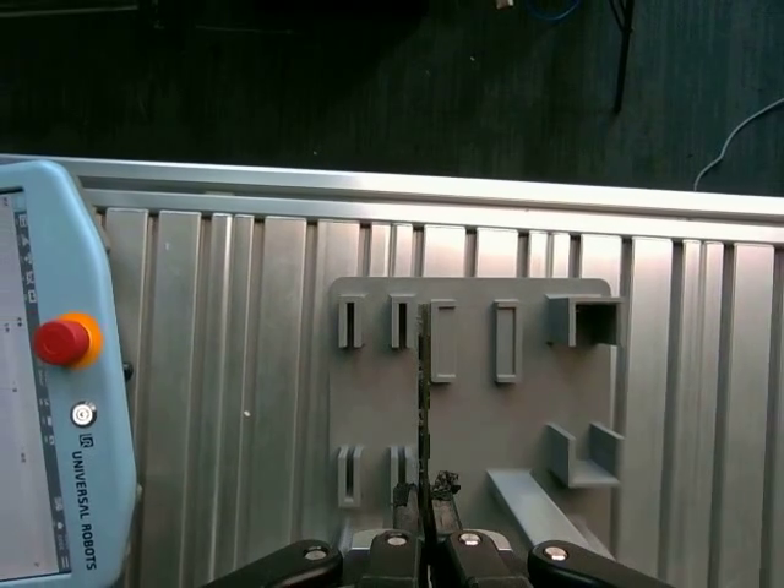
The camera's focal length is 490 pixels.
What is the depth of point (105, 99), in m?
1.170
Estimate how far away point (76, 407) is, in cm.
31.5
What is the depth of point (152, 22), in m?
1.167
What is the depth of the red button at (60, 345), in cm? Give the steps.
Real span ≈ 2.7 cm
Edges: (58, 363), (64, 320)
Span in pixels = √((64 − 58)² + (363 − 320)²) = 43 px
Distance = focal length × real span / span in pixels = 490 × 2.7 / 43 = 30.8 cm
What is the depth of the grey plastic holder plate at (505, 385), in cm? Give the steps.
Real span ≈ 20.6 cm
Edges: (330, 411), (609, 411)
Span in pixels = 609 − 330 = 279 px
Distance = focal length × real span / span in pixels = 490 × 20.6 / 279 = 36.2 cm
